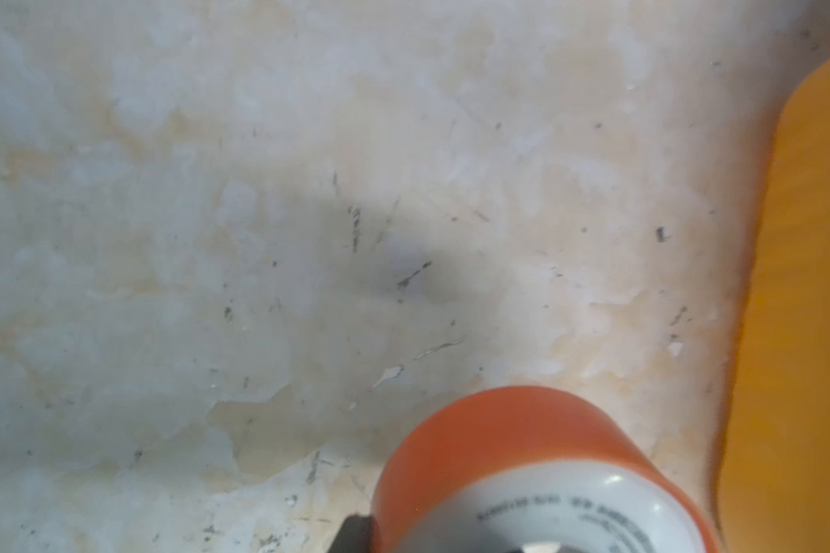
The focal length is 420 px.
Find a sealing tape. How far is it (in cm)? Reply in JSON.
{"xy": [518, 470], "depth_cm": 6.9}
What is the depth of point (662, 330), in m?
0.17
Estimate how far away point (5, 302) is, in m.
0.14
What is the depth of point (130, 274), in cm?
14.8
